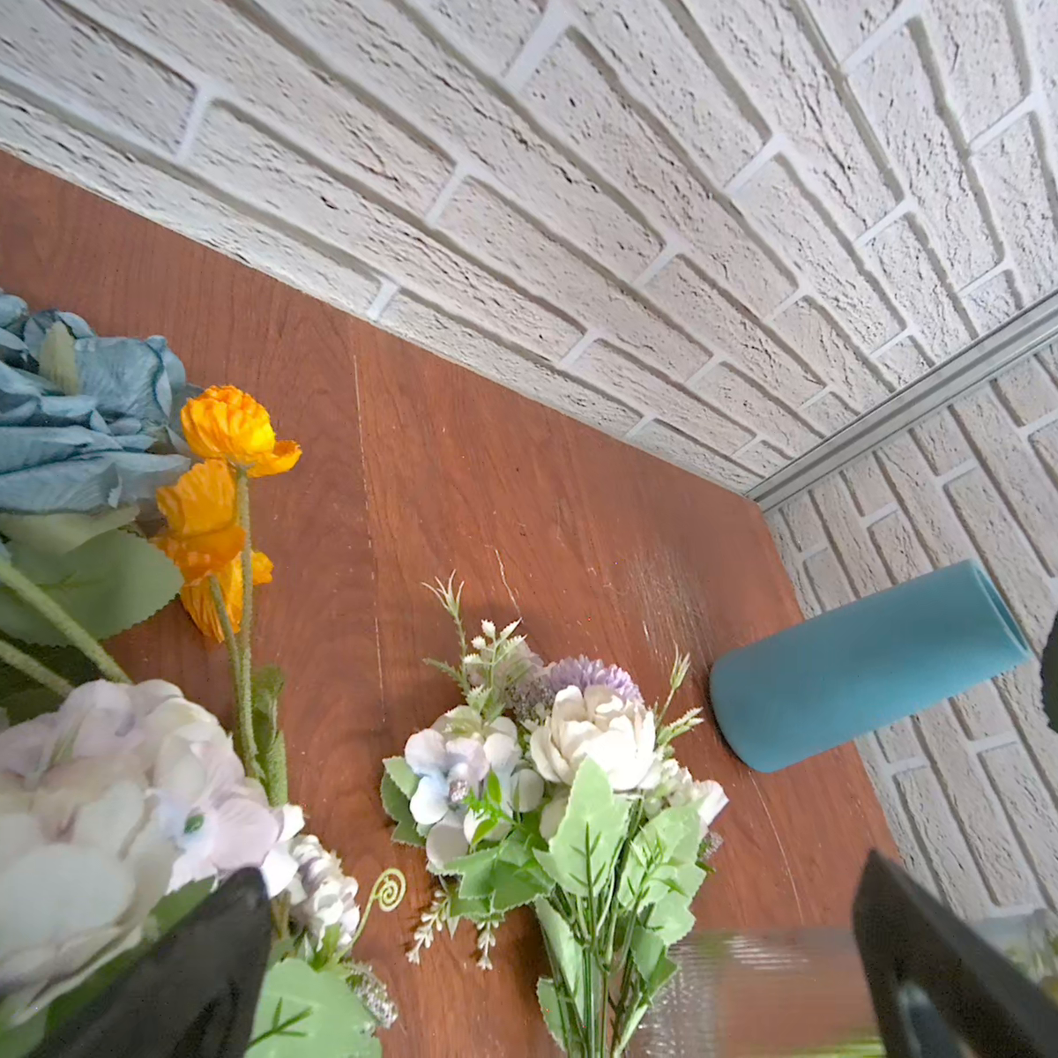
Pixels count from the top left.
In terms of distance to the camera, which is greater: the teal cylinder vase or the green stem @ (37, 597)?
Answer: the teal cylinder vase
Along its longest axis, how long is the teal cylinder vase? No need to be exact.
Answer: 22 cm
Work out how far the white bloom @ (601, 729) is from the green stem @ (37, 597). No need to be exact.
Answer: 19 cm
